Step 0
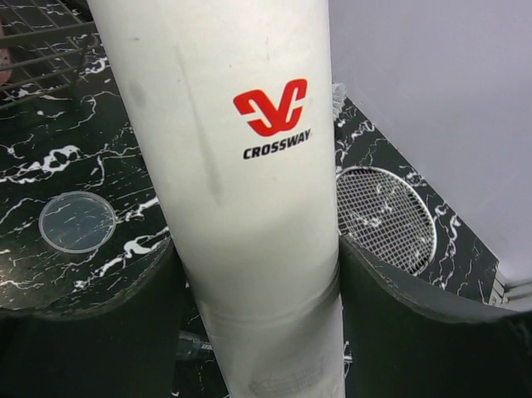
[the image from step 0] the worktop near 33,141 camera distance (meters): 0.344
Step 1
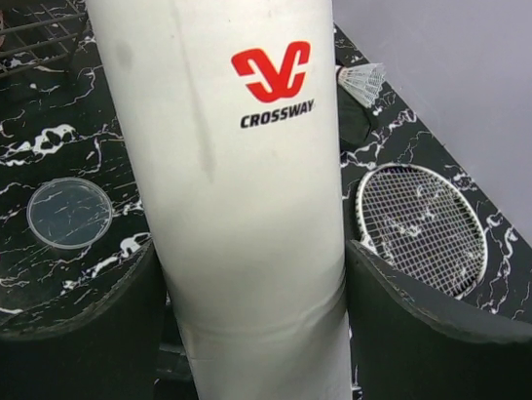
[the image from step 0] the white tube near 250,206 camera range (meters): 0.091
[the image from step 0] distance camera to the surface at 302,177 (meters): 0.094
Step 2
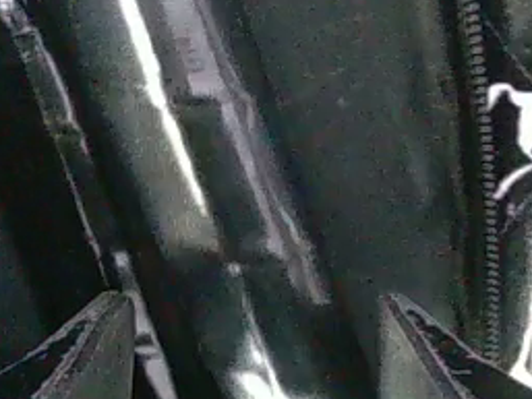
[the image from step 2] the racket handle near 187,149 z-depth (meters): 0.140
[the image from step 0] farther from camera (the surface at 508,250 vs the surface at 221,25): surface at 508,250
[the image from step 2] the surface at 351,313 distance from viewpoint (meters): 0.163
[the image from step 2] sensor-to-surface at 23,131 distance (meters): 0.158
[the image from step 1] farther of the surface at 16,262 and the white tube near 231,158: surface at 16,262
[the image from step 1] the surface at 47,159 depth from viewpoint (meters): 0.344
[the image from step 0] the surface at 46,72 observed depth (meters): 0.388
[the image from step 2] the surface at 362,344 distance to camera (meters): 0.165
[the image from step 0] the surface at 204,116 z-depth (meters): 0.079
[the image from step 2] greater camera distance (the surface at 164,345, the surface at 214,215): surface at 164,345
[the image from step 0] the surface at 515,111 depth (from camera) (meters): 0.510
